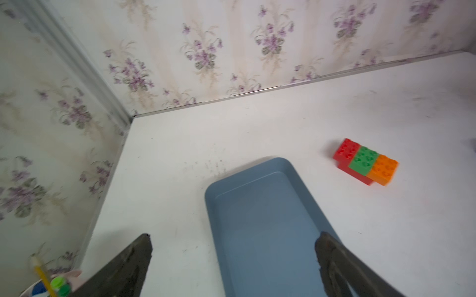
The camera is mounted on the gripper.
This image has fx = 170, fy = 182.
Along the gripper's pointing direction, the orange brick at (380, 174) lies ahead of the fingertips by 18.5 centimetres.
The blue-grey tray at (268, 221) is located 24.8 centimetres from the end effector's fingertips.
Centering the tool tip on the orange brick at (380, 174) calls for a sideways translation of 26.4 centimetres to the right.
